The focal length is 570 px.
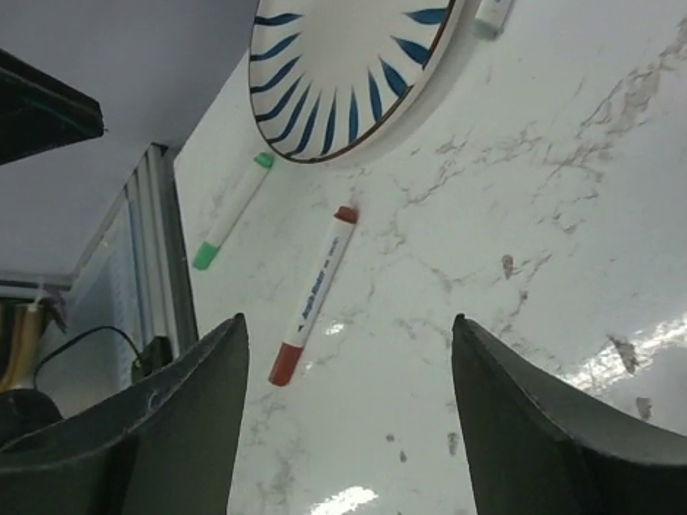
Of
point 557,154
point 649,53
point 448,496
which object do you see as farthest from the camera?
point 448,496

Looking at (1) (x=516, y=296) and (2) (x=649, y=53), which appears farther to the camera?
(1) (x=516, y=296)

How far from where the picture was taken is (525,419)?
85 millimetres

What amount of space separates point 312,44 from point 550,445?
0.353m

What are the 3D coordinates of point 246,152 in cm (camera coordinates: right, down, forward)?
(-7.5, -8.1, 44.7)

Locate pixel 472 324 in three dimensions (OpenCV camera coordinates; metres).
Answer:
(0.032, 0.016, 0.139)

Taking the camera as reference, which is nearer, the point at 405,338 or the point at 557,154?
the point at 557,154

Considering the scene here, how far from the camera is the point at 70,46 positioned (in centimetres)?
49.3

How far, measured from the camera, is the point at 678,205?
199 millimetres

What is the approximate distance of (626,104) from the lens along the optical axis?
21.9cm

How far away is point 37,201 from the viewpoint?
0.643 m

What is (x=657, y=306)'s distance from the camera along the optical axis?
20.1cm

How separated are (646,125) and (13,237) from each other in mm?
690

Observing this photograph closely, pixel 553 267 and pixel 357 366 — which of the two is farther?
pixel 357 366

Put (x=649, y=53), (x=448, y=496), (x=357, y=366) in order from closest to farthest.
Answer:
1. (x=649, y=53)
2. (x=448, y=496)
3. (x=357, y=366)

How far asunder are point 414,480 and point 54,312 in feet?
2.067

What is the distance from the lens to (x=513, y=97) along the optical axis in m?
0.260

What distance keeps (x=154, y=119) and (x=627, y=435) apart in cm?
58.3

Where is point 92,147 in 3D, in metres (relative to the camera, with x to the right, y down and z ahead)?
(-0.260, -0.115, 0.597)

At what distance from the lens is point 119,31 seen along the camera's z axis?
1.614 ft

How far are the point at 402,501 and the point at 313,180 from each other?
20.0cm

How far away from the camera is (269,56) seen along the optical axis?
0.420 metres

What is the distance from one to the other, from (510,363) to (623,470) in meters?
0.055
